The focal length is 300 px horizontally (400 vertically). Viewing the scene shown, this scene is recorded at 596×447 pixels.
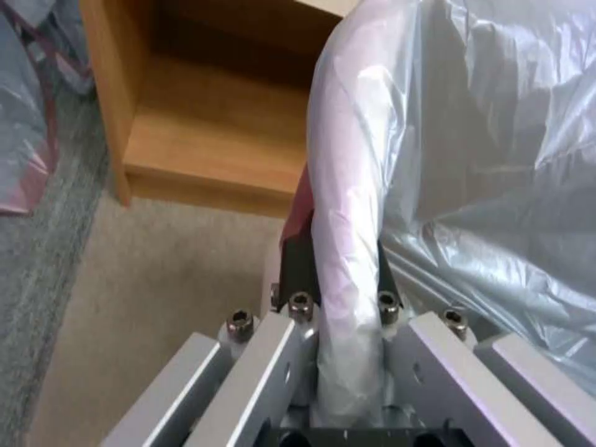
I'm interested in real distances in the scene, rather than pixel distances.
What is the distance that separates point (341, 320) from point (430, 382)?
0.028 meters

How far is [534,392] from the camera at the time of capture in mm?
70

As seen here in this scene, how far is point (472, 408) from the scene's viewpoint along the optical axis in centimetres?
6.6

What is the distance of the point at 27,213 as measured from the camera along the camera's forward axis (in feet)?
1.311

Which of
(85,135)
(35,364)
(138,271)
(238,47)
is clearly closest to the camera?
(35,364)

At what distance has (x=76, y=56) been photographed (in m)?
0.491

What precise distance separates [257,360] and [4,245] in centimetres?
47.0

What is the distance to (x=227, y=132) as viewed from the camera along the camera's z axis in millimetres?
481

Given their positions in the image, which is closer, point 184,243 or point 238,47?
point 184,243

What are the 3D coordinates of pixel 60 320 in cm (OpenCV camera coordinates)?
(-29.0, 8.8, 36.4)

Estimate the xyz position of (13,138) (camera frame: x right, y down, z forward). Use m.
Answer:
(-0.390, -0.088, 0.410)

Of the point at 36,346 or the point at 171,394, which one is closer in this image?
the point at 171,394

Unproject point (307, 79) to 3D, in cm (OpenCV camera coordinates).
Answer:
(1.7, -21.9, 61.2)

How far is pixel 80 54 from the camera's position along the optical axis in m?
0.492

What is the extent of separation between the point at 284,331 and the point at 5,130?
522mm

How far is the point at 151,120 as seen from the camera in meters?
0.446

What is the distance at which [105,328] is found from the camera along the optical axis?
37.5cm

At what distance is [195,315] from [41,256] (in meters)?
0.203

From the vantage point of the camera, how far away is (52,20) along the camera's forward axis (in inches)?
18.82

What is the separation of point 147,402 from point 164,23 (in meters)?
0.606

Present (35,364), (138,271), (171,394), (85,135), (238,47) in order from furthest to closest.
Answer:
(238,47)
(85,135)
(138,271)
(35,364)
(171,394)

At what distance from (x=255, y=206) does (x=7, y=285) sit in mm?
320

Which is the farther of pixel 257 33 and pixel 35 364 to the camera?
pixel 257 33
